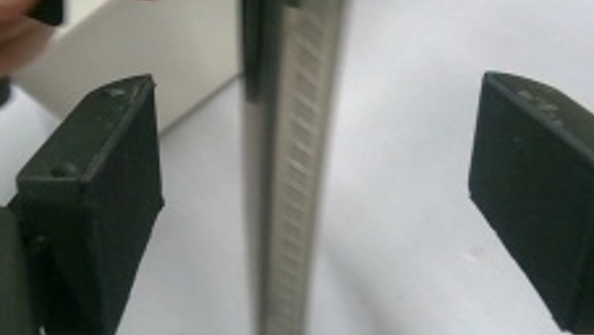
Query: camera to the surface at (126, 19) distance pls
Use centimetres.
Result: 27.9 centimetres or so.
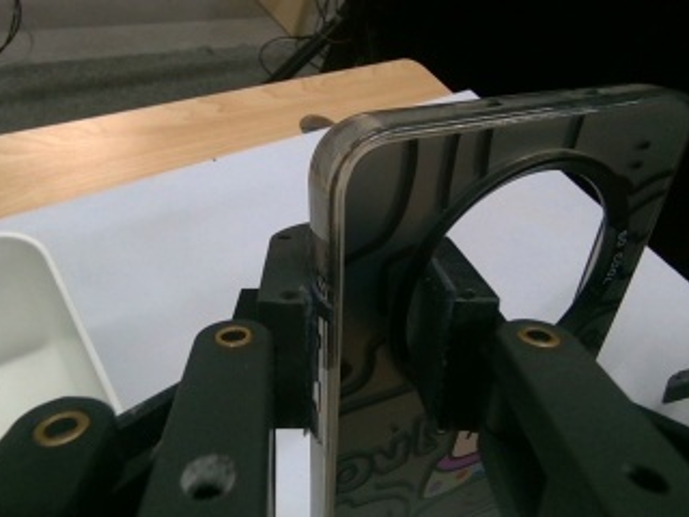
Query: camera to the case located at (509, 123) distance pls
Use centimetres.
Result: 8.1 centimetres or so.
